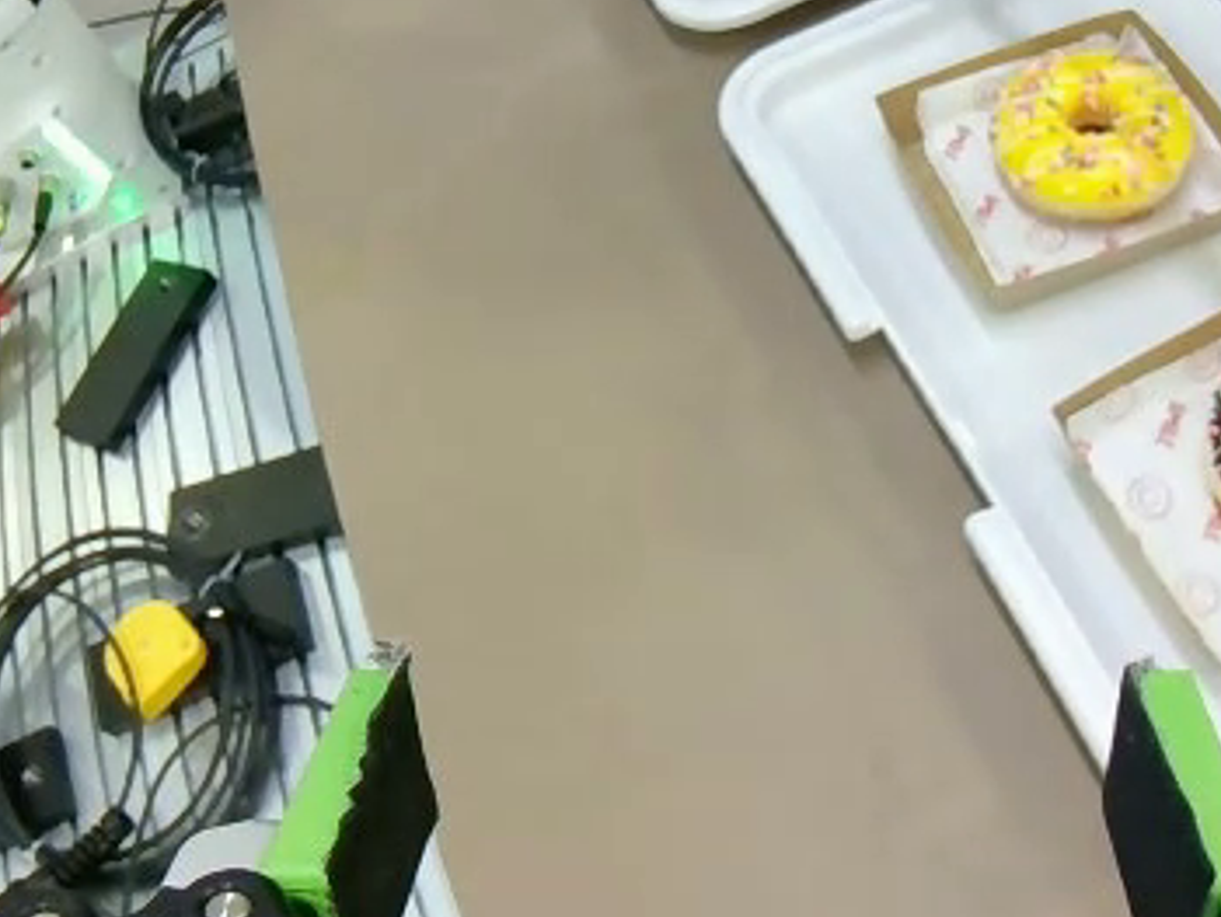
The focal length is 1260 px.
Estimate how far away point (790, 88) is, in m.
0.623
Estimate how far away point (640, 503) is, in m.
0.533
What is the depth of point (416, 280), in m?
0.631
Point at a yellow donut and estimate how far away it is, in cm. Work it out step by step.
Position in the image: (1093, 123)
Edges: (995, 137), (1191, 137)
Apparent size = 1191 - 995 = 196 px
Real size ≈ 9.1 cm
Distance from the camera = focal length × real size / apparent size = 1260 × 9.1 / 196 = 58.5 cm
